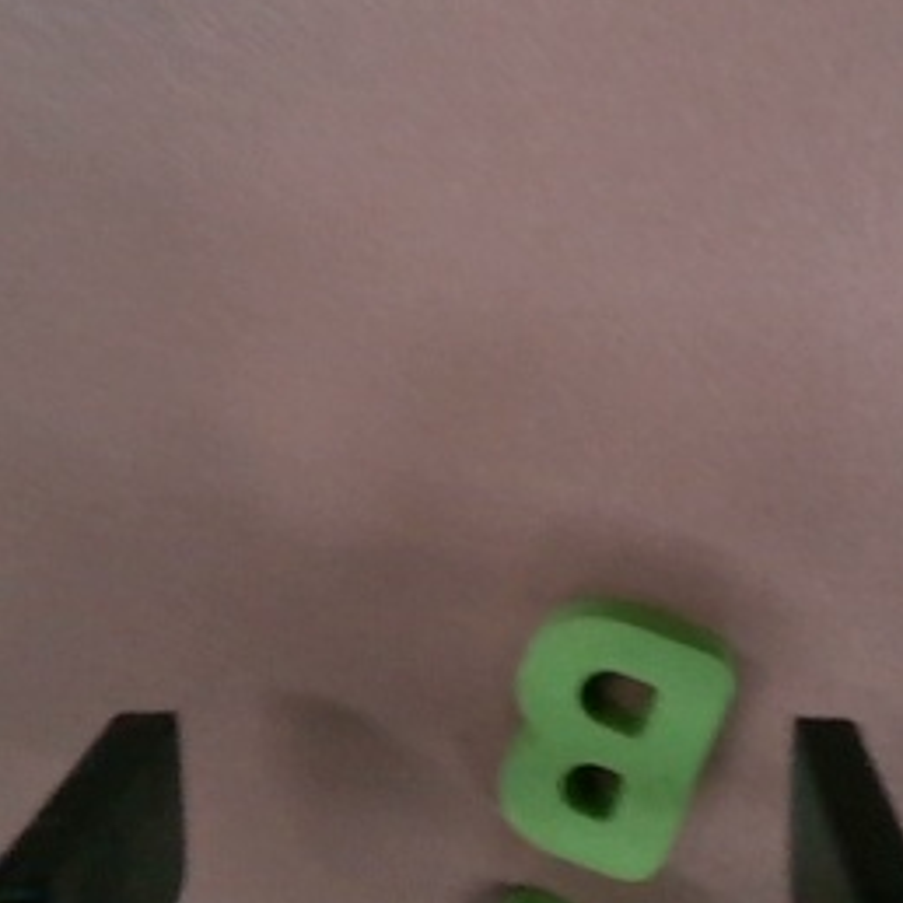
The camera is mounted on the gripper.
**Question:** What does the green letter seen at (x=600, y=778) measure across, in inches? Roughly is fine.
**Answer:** 1 in

